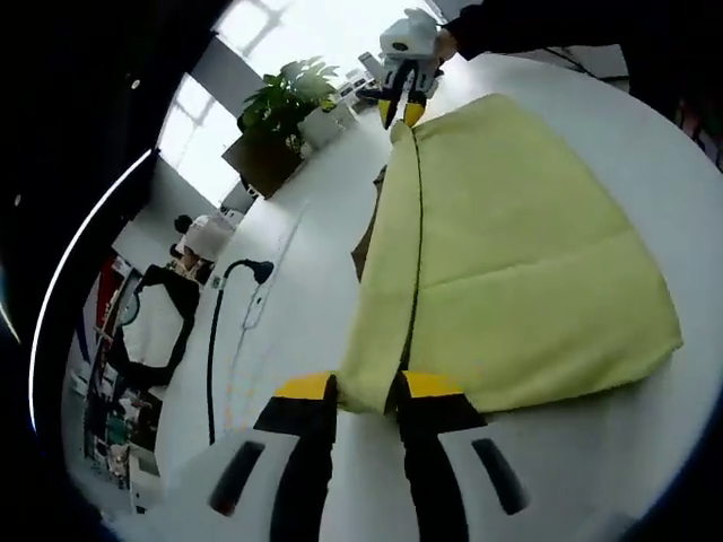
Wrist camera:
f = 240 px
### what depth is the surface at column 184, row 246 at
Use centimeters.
about 205.6 cm

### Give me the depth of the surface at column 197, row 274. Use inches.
about 88.2 in

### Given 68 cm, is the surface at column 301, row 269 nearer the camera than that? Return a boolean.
true

